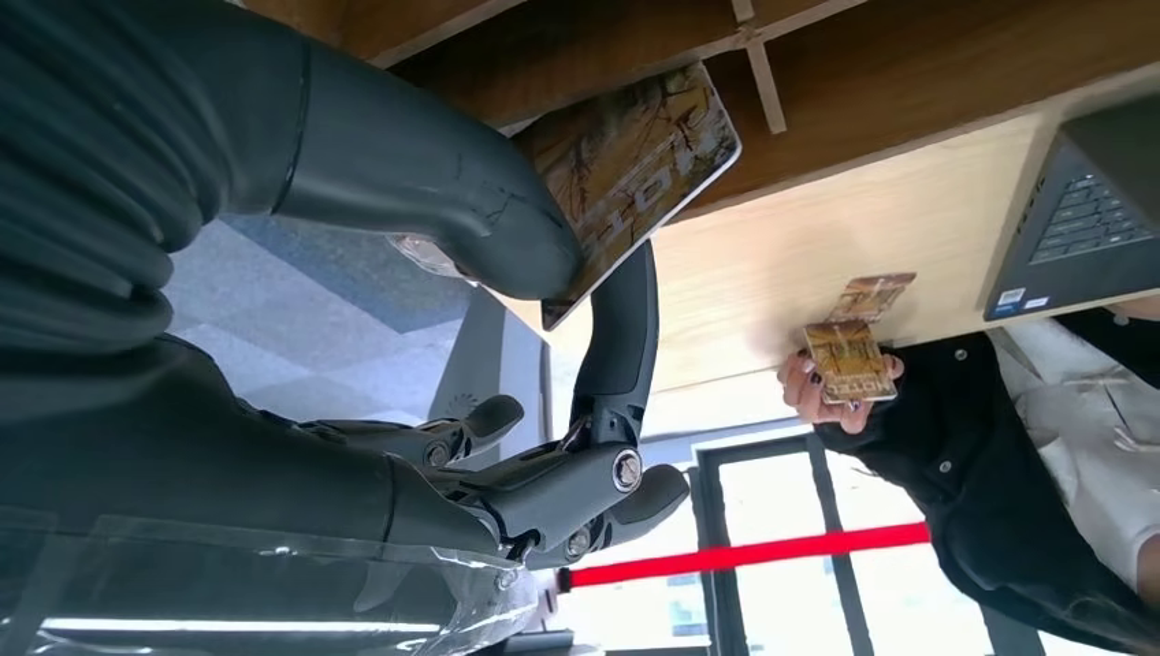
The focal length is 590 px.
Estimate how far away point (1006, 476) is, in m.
0.635
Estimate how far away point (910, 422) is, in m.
0.676
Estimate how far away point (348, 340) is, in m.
2.101
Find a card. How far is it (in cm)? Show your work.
Pixel: (843, 347)
Opposite edges: (838, 321), (861, 399)
Apparent span = √((861 - 838)² + (399 - 321)²) = 81 px
Actual span ≈ 7.3 cm
Depth = focal length × actual span / apparent span = 590 × 7.3 / 81 = 53.2 cm
